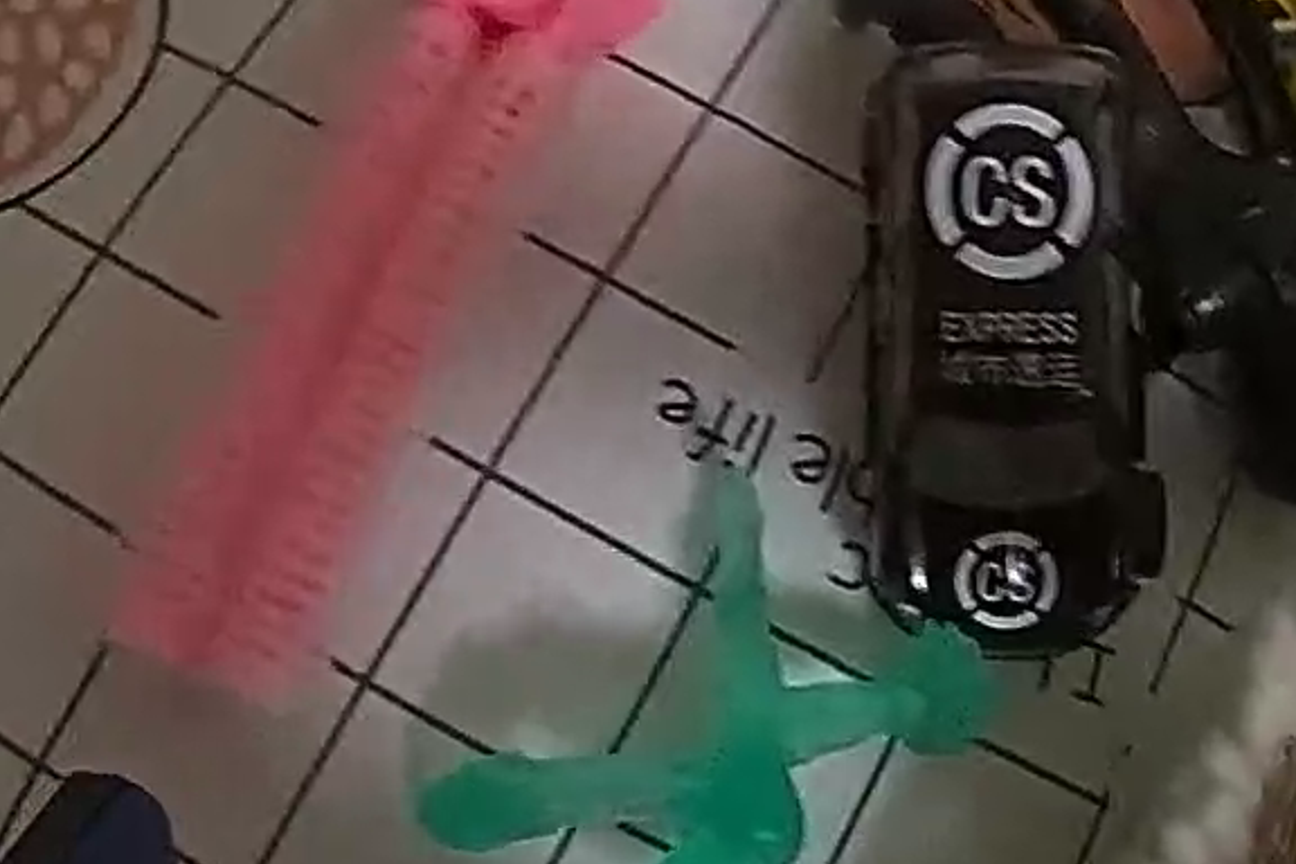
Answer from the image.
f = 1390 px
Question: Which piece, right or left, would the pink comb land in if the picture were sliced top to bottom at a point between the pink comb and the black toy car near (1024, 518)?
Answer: left

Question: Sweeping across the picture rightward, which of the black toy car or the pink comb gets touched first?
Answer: the pink comb

